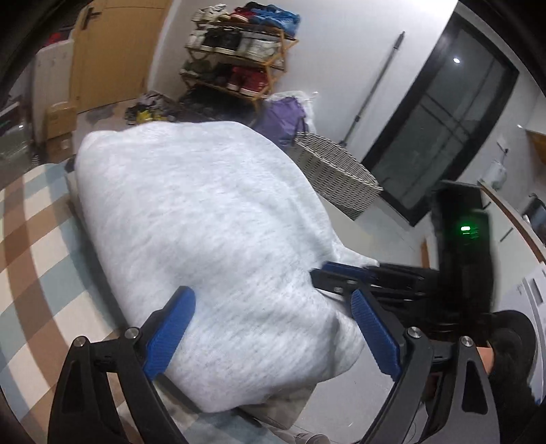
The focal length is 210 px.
Not the pixel distance, the real one: how far is the woven basket @ <338, 174> from the wooden shoe rack @ <239, 65>? Report lengths in centimetres. No need to be exact. Spell it out.
Answer: seventy-seven centimetres
Work out how far the spot at pixel <370, 82> is from the spot at pixel <368, 142>. Report lengths in centimetres. No need to be exact. Spell it out.
Answer: thirty-one centimetres
Determine whether the woven basket @ <338, 174> or the spot at pixel <368, 142> is closer to the camera.
Answer: the woven basket @ <338, 174>
What's the depth to the wooden shoe rack @ <239, 65>? Report lengths in centimetres. No need to be exact. Spell it out.
Answer: eighty centimetres
Compare the spot at pixel <120, 105> with the spot at pixel <320, 64>: which one is closer to the camera?
Answer: the spot at pixel <320, 64>
What is the distance between the camera and the spot at pixel <374, 281>? Report lengths in centimetres. No need to be exact. Spell it out.
Answer: fourteen centimetres
Guess how far the spot at pixel <319, 96> is from the lens. Report lengths in centimetres. No need to be exact. Spell it out.
Answer: eighty-eight centimetres
Looking at this photo, what's the depth of the spot at pixel <370, 82>? Report lengths in centimetres. No need to be exact. Spell it out.
Answer: seventy-three centimetres
